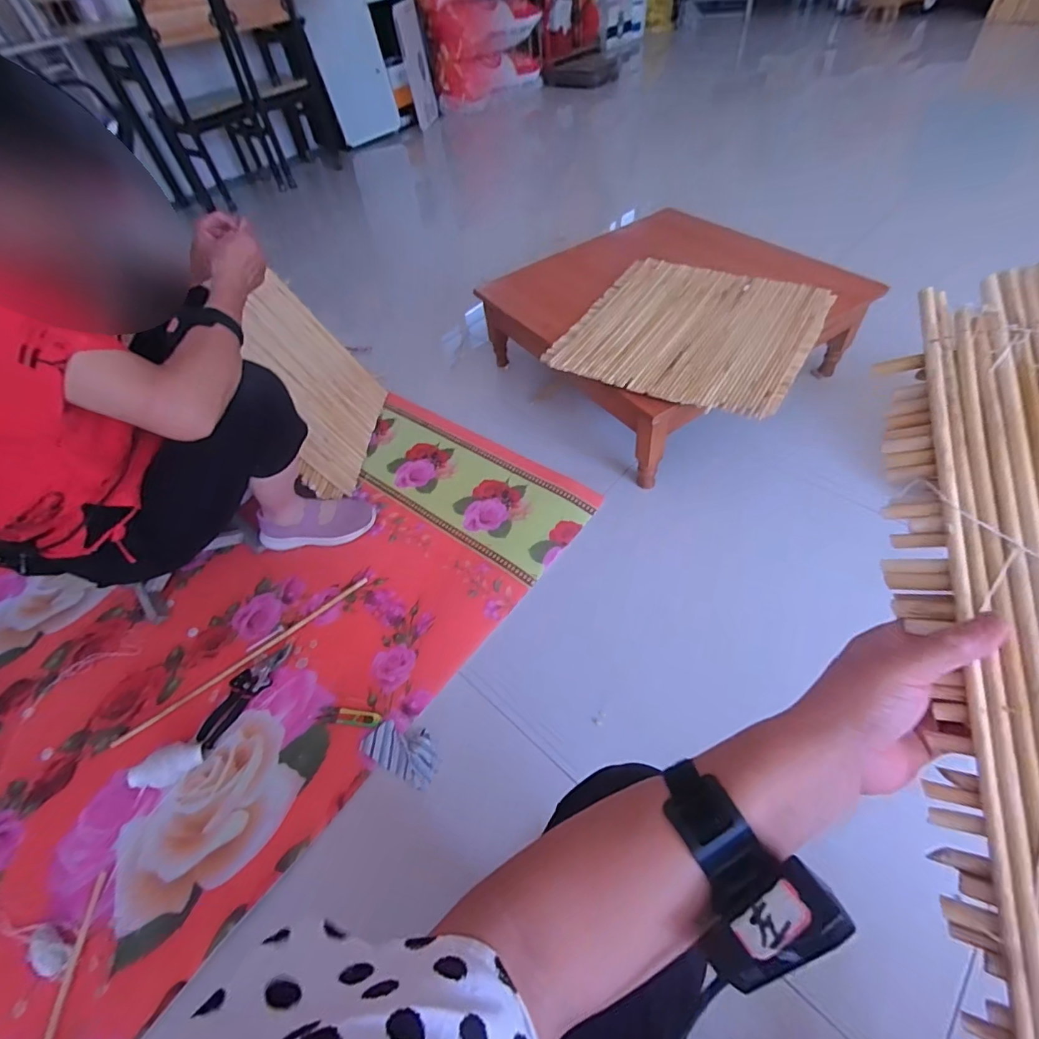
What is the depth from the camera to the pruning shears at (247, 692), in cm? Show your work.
Edges: (287, 645), (196, 744)
Real size parallel to the image plane ≈ 24.7 cm
Size in pixels = √((287 − 196)² + (744 − 645)²) = 134 px
Focal length ≈ 490 px
Depth = focal length × real size ÷ size in pixels = 490 × 24.7 ÷ 134 = 90.3 cm
